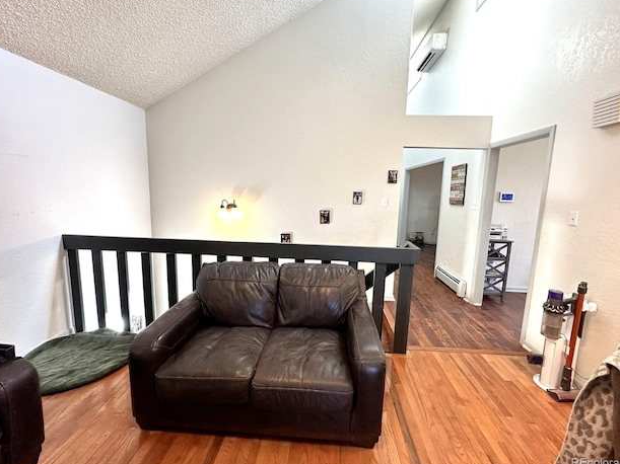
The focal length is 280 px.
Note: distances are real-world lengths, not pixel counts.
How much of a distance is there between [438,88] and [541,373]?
4.73 metres

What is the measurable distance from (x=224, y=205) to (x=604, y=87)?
3.52 meters

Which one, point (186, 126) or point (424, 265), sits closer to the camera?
point (186, 126)

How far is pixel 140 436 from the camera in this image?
1564 mm

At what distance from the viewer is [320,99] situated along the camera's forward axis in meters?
3.34

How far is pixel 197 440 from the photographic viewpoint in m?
1.54

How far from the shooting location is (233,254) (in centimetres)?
233

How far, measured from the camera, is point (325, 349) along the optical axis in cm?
167

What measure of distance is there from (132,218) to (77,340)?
4.58ft

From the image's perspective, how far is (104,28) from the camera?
6.86 ft

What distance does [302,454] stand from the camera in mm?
1460

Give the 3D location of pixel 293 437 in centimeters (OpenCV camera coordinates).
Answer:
(-9, 110, 155)

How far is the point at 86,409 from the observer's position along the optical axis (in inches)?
68.8

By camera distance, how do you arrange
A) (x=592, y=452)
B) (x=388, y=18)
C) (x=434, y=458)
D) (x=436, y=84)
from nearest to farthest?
(x=592, y=452) → (x=434, y=458) → (x=388, y=18) → (x=436, y=84)

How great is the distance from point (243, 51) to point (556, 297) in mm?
3817

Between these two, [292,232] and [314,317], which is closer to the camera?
[314,317]

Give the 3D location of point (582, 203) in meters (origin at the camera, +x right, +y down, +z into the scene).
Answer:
(1.94, -0.21, 2.00)

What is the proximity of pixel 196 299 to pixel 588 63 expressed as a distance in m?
3.22

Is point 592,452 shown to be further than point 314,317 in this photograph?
No

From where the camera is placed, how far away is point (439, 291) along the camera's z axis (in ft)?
13.5

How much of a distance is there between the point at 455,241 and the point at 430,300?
3.38 feet

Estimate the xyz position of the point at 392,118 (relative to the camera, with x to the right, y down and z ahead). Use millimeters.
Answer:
(970, -1347, 3322)

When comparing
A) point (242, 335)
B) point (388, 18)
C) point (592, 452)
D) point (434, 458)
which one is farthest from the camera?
point (388, 18)
